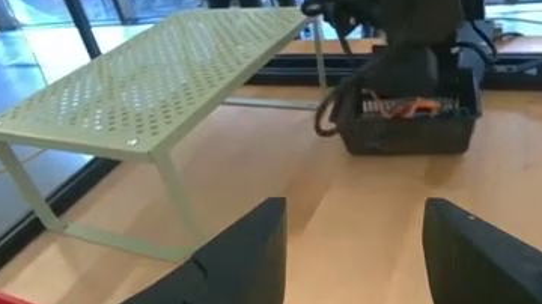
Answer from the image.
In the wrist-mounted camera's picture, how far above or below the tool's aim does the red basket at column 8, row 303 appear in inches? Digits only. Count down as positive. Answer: +7.4
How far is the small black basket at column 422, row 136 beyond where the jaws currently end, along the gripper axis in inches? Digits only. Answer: 15.0
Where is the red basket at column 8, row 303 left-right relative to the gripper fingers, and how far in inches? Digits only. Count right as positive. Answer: -9.4
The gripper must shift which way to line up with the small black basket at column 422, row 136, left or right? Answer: right
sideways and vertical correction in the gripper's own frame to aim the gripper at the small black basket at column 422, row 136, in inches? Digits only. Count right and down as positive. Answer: [+4.2, +4.7]
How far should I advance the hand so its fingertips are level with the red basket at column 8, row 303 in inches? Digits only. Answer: 8.0
